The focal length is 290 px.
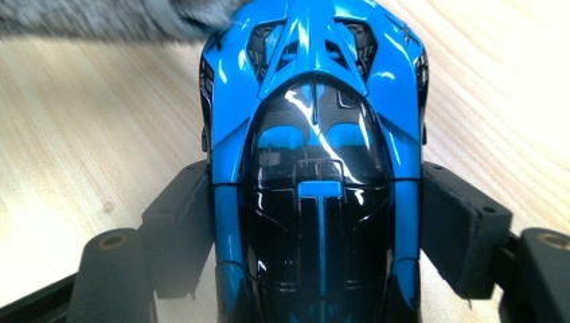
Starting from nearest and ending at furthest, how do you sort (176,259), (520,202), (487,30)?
1. (176,259)
2. (520,202)
3. (487,30)

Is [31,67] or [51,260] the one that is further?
[31,67]

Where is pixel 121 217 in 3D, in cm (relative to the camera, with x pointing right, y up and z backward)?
(-8.6, -3.0, -15.3)

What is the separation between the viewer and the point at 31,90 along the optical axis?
175 mm

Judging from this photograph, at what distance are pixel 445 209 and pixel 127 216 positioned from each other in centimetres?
14.9

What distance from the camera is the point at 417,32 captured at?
0.564 feet

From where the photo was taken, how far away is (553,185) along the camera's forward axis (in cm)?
14.8

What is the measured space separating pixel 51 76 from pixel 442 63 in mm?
233

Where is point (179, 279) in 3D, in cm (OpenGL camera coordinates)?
(-2.4, -2.7, -6.6)

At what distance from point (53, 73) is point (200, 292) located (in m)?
0.159

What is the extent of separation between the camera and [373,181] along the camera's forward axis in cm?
7.1

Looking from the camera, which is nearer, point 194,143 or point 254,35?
point 254,35

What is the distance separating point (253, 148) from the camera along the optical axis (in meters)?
0.075

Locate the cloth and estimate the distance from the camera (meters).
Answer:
(101, 20), 0.086 meters

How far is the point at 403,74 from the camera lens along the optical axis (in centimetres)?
7.4

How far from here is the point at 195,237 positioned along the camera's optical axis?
0.070 m

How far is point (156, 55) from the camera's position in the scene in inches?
6.96

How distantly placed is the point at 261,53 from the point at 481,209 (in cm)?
6.4
